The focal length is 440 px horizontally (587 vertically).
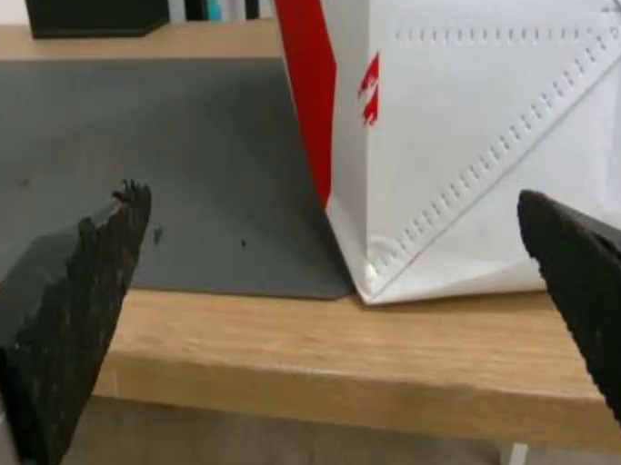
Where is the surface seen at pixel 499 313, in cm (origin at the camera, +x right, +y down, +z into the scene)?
(10.7, 3.4, 25.3)

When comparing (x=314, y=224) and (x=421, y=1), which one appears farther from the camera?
(x=314, y=224)

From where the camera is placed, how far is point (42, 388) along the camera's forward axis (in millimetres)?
80

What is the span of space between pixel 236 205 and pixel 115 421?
3.570 ft

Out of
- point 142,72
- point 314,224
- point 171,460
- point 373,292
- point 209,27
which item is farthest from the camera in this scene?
point 171,460

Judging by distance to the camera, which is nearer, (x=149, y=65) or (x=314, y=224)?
(x=314, y=224)

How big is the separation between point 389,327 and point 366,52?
0.112 meters

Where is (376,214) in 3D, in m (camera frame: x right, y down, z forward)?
(0.036, -0.008, 0.242)

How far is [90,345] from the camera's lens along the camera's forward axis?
9.7 centimetres

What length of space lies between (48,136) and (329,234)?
296 millimetres

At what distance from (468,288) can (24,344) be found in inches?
8.81

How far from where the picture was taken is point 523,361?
0.762 feet

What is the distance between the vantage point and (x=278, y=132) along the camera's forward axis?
16.07 inches

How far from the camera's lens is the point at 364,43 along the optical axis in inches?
8.40

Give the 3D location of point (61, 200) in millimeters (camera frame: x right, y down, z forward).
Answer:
(-190, -19, 328)

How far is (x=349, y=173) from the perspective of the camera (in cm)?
24.5

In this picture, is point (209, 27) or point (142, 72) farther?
point (209, 27)

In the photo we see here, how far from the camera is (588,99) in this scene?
21.9 cm

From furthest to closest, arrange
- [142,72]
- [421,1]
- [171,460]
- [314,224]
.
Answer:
[171,460] → [142,72] → [314,224] → [421,1]

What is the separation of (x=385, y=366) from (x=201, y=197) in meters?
0.171

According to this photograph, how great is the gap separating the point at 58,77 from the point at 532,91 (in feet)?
1.830

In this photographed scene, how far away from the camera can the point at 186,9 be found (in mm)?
940

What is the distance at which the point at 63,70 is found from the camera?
0.572 m
